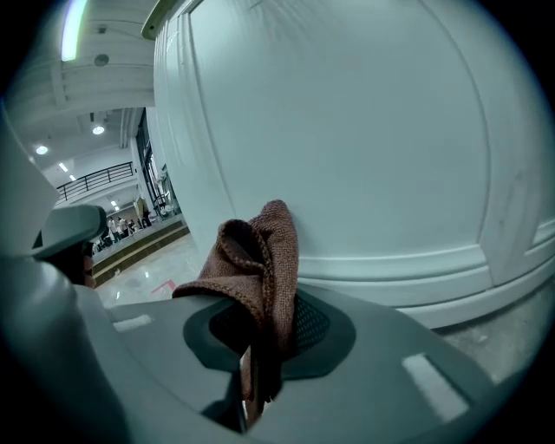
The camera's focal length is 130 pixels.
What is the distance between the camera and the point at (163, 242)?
143.2 cm.

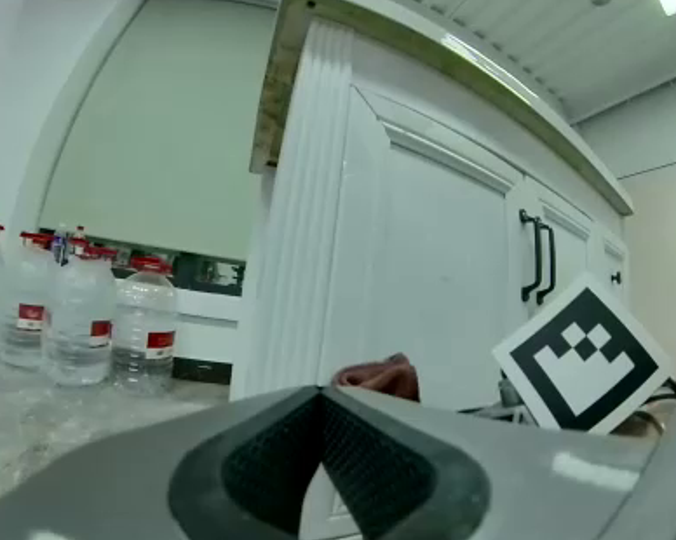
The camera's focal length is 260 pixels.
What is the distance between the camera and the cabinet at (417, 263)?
24.9 cm.

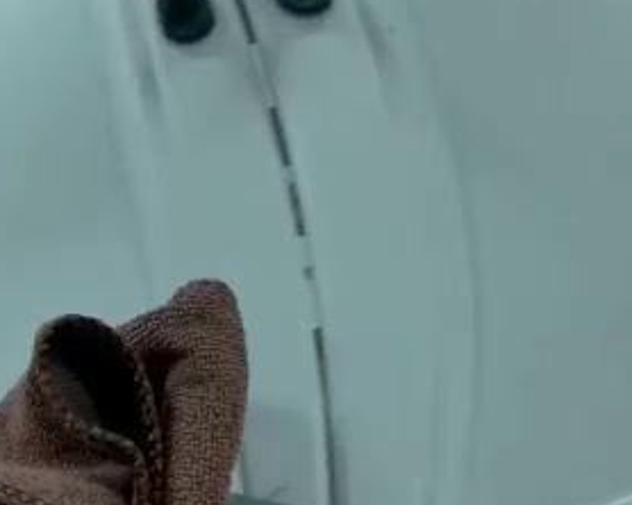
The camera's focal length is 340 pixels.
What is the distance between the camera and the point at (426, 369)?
11.7 cm.

